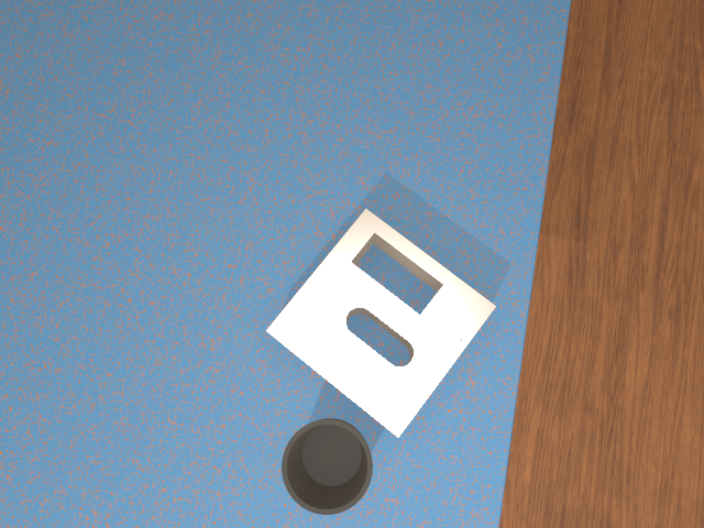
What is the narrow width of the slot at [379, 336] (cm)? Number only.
3.1
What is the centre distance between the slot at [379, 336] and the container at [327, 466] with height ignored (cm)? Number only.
14.1
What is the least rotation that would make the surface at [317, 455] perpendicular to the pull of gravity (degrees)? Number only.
0
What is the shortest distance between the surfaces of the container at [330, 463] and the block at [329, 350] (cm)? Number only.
2.0
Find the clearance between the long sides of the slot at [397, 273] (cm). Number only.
4.4
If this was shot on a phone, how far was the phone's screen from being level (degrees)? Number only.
12
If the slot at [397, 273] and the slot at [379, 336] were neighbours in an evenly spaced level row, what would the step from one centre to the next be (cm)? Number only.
7.5
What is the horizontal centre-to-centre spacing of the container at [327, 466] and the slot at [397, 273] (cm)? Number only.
21.5
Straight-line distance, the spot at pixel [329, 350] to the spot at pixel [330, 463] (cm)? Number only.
13.2
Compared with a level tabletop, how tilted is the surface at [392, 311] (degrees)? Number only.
0
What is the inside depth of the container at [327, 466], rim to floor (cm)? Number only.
12.4
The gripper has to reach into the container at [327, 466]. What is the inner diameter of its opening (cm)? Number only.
7.6
